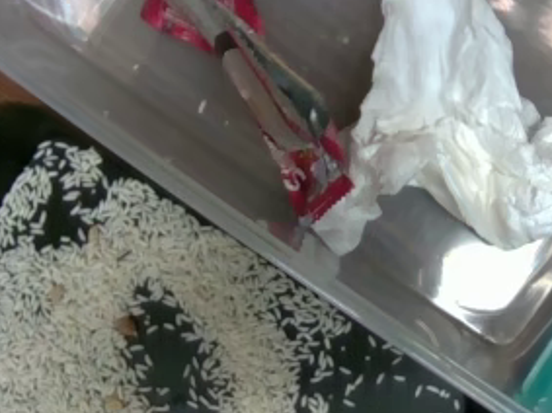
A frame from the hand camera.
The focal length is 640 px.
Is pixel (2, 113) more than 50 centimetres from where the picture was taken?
no
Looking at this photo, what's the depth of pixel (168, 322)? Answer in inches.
Roughly 12.6 inches.
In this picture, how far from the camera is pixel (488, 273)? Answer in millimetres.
Roughly 296 millimetres.
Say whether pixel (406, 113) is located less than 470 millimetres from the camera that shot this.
yes
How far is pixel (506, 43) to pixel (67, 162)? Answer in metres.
Straight line: 0.212 metres.
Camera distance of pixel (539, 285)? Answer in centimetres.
Approximately 29.2 centimetres.
